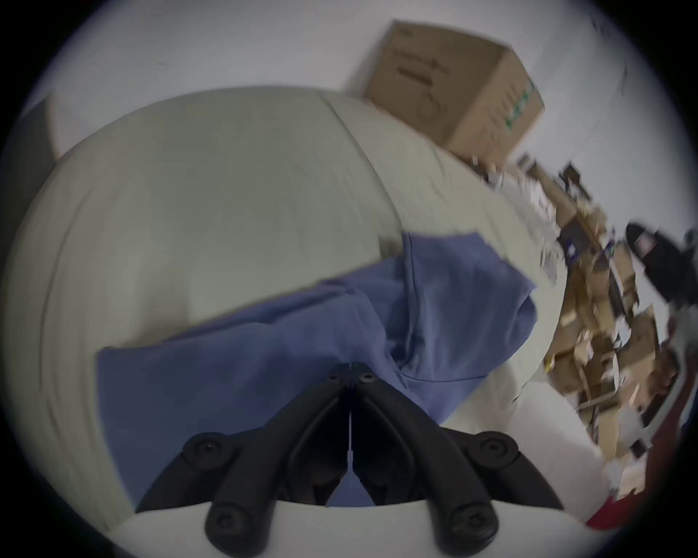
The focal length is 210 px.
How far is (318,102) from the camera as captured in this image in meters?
0.495

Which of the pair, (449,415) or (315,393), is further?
(449,415)

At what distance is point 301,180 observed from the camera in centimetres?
23.4

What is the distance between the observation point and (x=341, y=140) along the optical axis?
0.339 metres

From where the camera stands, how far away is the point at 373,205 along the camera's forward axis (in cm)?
24.6

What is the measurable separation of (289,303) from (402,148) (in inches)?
18.05

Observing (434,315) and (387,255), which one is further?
(387,255)

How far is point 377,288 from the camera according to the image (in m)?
0.176

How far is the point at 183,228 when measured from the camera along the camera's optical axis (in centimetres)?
15.4

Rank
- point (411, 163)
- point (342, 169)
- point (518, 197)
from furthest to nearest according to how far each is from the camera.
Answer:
point (518, 197) → point (411, 163) → point (342, 169)

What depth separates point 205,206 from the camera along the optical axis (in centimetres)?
17.4

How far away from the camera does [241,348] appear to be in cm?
11.9

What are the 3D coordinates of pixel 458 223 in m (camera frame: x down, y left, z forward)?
(-0.090, -0.176, 0.296)

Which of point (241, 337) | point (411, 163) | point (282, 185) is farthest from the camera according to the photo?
point (411, 163)

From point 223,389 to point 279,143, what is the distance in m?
0.341

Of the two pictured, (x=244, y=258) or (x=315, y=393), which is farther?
(x=244, y=258)

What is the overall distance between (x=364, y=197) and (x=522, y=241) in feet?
1.419

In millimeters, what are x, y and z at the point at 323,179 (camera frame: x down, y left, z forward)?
(-130, 33, 247)

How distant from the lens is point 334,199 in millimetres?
230

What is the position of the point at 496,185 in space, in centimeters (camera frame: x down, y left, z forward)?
(-31.3, -48.5, 52.2)

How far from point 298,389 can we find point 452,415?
0.470 ft

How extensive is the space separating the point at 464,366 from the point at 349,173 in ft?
0.920

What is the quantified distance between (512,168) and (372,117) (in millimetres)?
958
